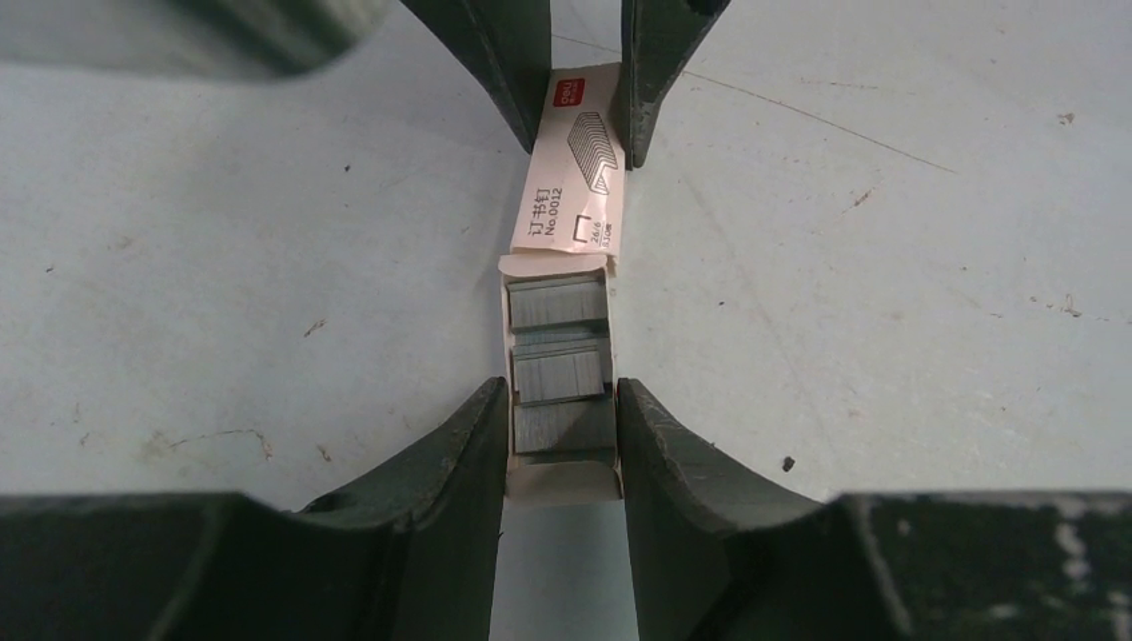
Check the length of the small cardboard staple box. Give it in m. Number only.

0.117

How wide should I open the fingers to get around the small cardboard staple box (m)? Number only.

0.029

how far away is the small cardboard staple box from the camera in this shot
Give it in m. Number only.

0.152

